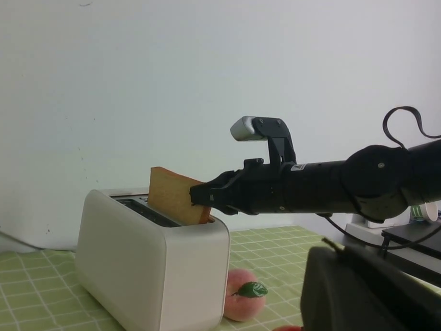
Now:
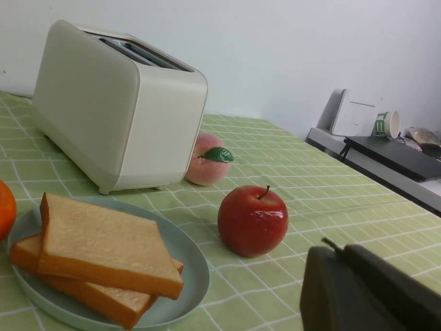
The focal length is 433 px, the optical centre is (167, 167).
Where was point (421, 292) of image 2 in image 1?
on the gripper
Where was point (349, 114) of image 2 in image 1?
hidden
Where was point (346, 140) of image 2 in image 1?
[384, 233]
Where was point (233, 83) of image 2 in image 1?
hidden
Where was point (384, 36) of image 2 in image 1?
[396, 129]
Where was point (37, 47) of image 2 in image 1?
[74, 204]
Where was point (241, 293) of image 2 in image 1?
out of view
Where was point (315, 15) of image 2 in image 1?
[324, 125]
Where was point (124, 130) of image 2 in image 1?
[158, 290]
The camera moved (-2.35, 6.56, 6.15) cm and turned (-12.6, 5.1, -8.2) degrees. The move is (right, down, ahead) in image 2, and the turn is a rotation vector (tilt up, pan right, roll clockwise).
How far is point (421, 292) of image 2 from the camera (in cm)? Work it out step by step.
Match in image 1: it moves with the camera, so can't triangulate
Depth by eye ≈ 8.9 cm
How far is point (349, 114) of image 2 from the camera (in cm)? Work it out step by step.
Match in image 1: hidden, so can't triangulate
Depth by eye ≈ 134.6 cm
